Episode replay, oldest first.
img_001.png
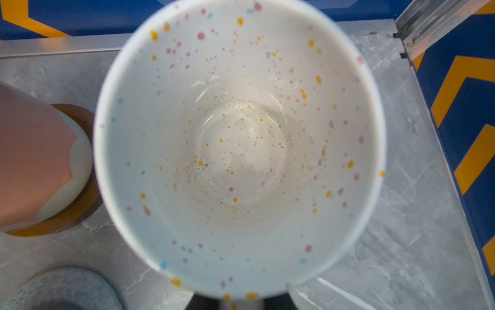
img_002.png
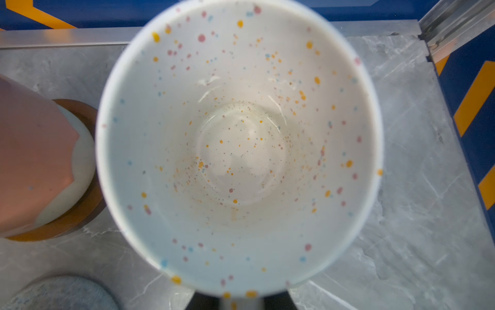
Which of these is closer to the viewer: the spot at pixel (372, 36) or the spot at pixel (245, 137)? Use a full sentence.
In the comparison between the spot at pixel (372, 36) and the spot at pixel (245, 137), the closer to the camera is the spot at pixel (245, 137).
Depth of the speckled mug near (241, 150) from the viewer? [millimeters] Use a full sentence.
Along the camera's viewing axis, the speckled mug near (241, 150) is 134 mm out.
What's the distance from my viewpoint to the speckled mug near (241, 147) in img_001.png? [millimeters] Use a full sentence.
The picture puts the speckled mug near (241, 147) in img_001.png at a depth of 134 mm.
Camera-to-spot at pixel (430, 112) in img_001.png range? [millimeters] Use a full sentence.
Looking through the camera, the spot at pixel (430, 112) in img_001.png is about 242 mm away.
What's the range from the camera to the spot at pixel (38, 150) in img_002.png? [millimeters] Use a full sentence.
The spot at pixel (38, 150) in img_002.png appears at a camera distance of 91 mm.
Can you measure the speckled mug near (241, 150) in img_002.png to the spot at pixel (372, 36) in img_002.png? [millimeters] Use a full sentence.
The vector from the speckled mug near (241, 150) in img_002.png to the spot at pixel (372, 36) in img_002.png has a length of 198 mm.
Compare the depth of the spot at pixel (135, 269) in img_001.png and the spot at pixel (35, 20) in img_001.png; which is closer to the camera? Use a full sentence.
In the depth comparison of the spot at pixel (135, 269) in img_001.png and the spot at pixel (35, 20) in img_001.png, the closer one is the spot at pixel (135, 269) in img_001.png.
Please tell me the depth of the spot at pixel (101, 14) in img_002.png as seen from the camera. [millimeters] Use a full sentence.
The camera is separated from the spot at pixel (101, 14) in img_002.png by 194 mm.
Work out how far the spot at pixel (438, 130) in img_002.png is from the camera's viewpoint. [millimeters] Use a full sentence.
The range from the camera to the spot at pixel (438, 130) in img_002.png is 172 mm.
